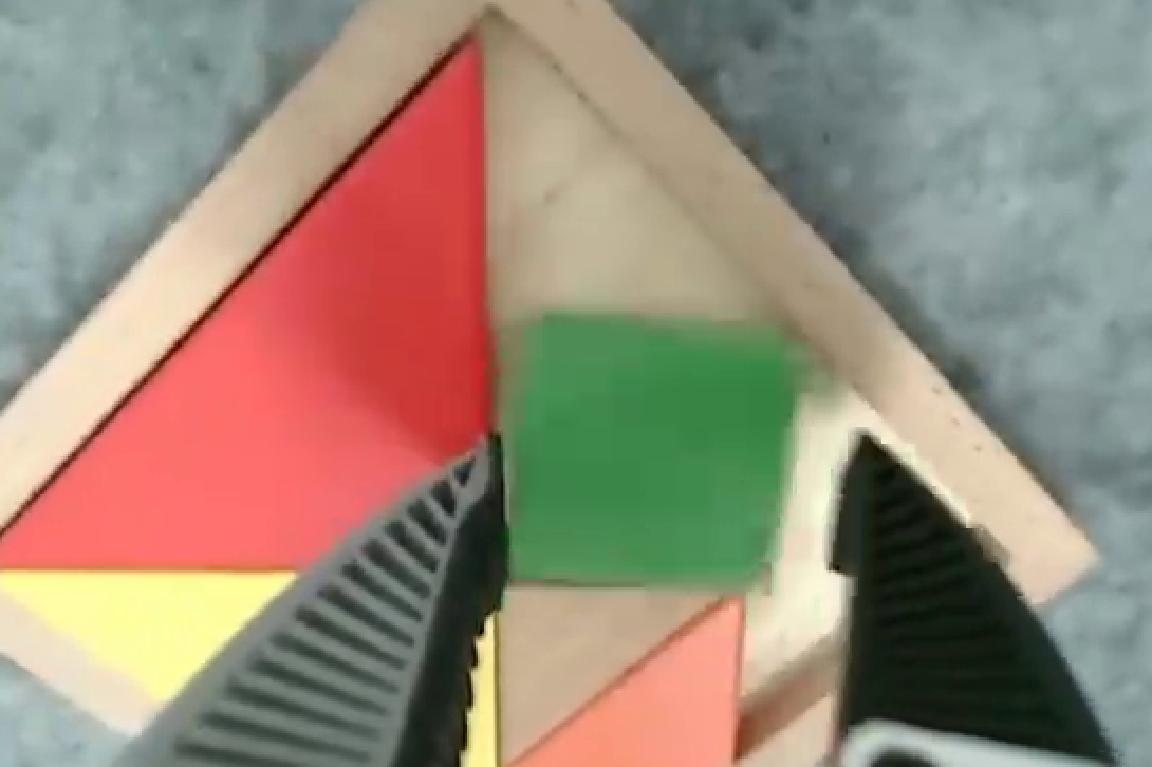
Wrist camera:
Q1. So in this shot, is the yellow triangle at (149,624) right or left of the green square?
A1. left

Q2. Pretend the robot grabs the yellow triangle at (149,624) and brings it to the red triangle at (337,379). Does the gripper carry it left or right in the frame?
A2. right

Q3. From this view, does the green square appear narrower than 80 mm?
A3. yes

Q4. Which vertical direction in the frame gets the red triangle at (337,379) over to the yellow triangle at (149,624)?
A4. down

